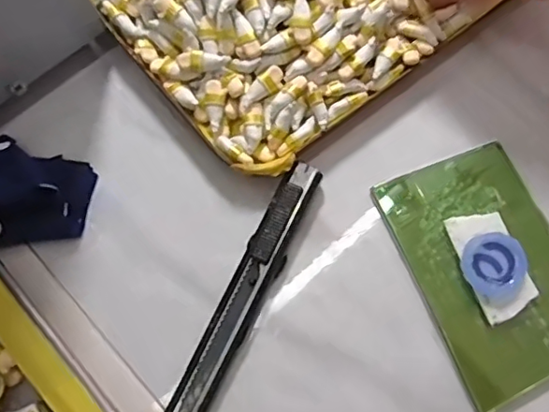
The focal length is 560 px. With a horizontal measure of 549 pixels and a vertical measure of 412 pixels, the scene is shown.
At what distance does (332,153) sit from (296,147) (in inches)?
0.70

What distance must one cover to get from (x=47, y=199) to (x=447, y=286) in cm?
16.8

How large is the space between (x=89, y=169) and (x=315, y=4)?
122 mm

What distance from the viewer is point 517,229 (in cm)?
23.4

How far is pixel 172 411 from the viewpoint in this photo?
22.4cm

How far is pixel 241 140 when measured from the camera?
250 mm

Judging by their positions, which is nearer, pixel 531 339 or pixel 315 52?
pixel 531 339

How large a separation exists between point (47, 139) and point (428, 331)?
186 millimetres

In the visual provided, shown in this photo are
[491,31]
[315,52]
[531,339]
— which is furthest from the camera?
[491,31]

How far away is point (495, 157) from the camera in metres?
0.244

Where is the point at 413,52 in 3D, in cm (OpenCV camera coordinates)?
(6.3, -6.9, 24.9)

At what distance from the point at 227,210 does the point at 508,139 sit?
0.131 meters

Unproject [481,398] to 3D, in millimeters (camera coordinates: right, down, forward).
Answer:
(84, 79, 218)

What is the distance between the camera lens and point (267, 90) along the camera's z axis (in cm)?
24.6

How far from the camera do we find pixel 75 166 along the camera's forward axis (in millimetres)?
256

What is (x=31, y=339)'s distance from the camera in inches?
8.66

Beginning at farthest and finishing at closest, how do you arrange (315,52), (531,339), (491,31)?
(491,31) > (315,52) > (531,339)

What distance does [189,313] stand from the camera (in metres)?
0.239

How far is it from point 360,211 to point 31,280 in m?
0.140

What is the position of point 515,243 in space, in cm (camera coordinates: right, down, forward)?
(10.2, 1.6, 22.6)

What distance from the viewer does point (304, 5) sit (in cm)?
24.4
